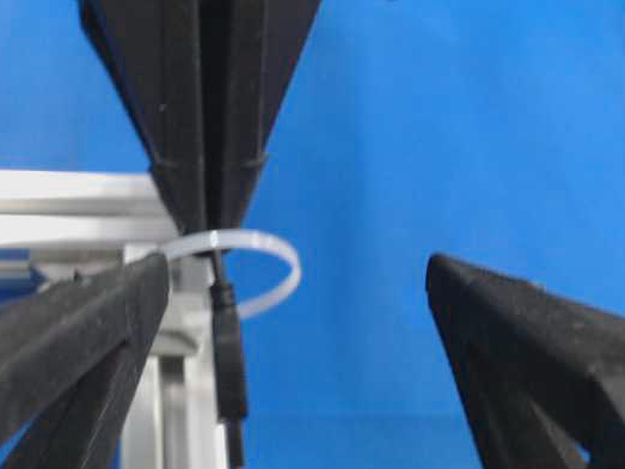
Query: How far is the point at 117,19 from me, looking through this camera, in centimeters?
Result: That's 17.3 centimeters.
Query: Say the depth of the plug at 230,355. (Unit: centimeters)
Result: Approximately 19.1 centimeters.
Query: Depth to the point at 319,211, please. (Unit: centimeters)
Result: Its depth is about 30.6 centimeters.
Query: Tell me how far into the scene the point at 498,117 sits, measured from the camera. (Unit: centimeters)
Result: Maybe 35.8 centimeters.
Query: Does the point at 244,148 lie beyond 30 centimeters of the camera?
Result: No.
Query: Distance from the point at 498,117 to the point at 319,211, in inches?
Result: Straight line: 4.3 inches.
